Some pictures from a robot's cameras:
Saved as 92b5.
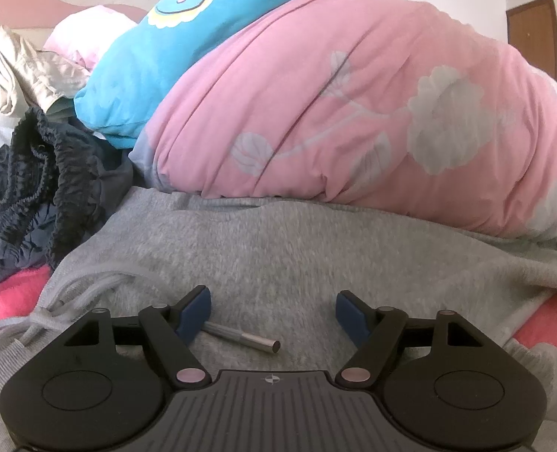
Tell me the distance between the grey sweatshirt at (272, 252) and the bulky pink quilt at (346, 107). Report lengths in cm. ~15.6 cm
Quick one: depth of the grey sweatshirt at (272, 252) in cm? ~17.9 cm
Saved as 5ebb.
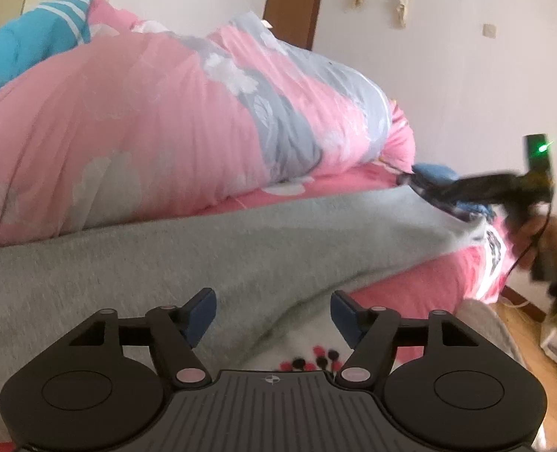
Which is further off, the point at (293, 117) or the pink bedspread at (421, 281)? the point at (293, 117)
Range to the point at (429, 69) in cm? ~131.0 cm
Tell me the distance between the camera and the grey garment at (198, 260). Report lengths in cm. ~26.1 cm
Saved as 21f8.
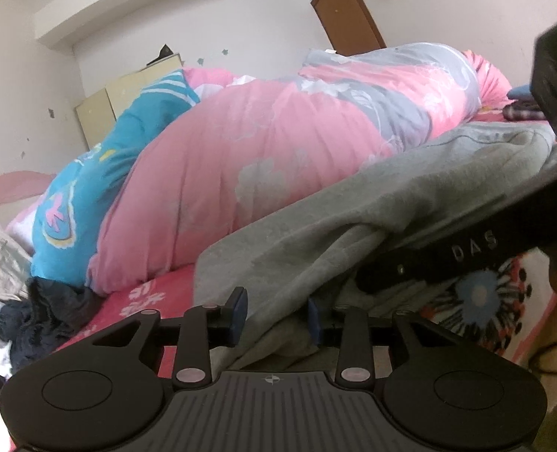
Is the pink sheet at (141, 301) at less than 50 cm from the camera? yep
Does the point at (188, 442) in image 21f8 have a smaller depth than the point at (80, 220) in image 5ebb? yep
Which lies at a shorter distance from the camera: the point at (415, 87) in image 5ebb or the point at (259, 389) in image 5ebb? the point at (259, 389) in image 5ebb
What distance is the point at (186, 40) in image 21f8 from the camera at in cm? ~221.7 cm
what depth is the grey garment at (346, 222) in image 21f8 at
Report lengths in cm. ~16.9 cm
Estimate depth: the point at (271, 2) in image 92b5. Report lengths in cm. ~20.0 cm
